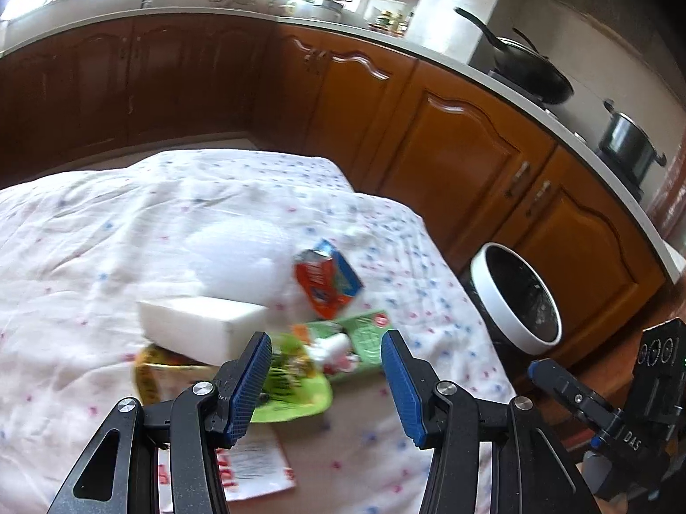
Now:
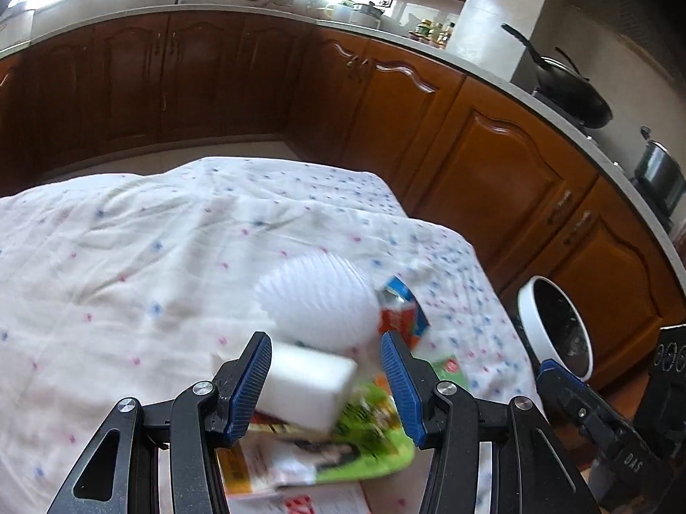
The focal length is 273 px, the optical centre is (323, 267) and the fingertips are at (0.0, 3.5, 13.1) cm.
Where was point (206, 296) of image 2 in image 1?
[146, 264]
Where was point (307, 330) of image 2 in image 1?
[228, 285]
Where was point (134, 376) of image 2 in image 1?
[81, 336]
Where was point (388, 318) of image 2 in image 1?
[307, 272]
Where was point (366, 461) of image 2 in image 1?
[275, 406]
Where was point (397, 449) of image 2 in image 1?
[310, 397]
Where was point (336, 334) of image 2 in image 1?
[251, 286]
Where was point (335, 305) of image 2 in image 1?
[255, 262]
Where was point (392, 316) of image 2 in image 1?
[311, 270]
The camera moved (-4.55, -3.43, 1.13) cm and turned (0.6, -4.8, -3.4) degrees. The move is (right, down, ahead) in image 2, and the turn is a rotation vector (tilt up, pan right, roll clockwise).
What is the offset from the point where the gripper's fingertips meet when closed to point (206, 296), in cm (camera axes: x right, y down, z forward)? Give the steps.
Same point in image 1: (146, 264)
Lens distortion: too large to triangulate
Depth ≈ 21.5 cm
Right of the camera ≈ -9.9 cm
Down from the camera ≈ 2.5 cm
From the fingertips = (right, down, depth) - fingertips = (-9.9, 2.5, 21.5) - (0.0, 3.5, 13.1) = (-9.9, -1.0, 8.4) cm
Between the fingers? no
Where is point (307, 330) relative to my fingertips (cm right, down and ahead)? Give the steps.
Same point in image 1: (228, 285)
Lens distortion: too large to triangulate
Depth ≈ 18.9 cm
Right of the camera = (x - centre x) · depth / focal length = (307 - 323) · 18.9 / 273 = -1.1 cm
Down from the camera = (y - centre y) · depth / focal length = (330 - 267) · 18.9 / 273 = 4.4 cm
From the fingertips = (right, down, depth) - fingertips = (-1.1, 4.4, 18.9) - (0.0, 3.5, 13.1) = (-1.1, 0.9, 5.8) cm
Between the fingers? no
